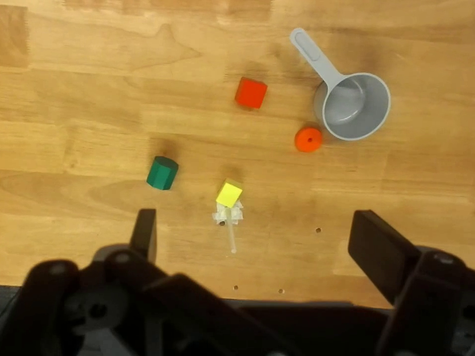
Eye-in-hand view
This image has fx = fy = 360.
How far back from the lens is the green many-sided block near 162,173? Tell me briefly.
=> The green many-sided block near 162,173 is at a depth of 51.8 centimeters.
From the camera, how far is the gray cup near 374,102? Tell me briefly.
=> The gray cup near 374,102 sits 48.9 centimeters from the camera.
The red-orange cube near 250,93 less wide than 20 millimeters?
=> No.
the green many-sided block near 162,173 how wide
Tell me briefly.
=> The physical width of the green many-sided block near 162,173 comes out to 3.7 centimeters.
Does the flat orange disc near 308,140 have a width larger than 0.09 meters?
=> No.
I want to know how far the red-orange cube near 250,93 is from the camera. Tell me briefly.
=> Relative to the camera, the red-orange cube near 250,93 sits at a depth of 48.4 centimeters.
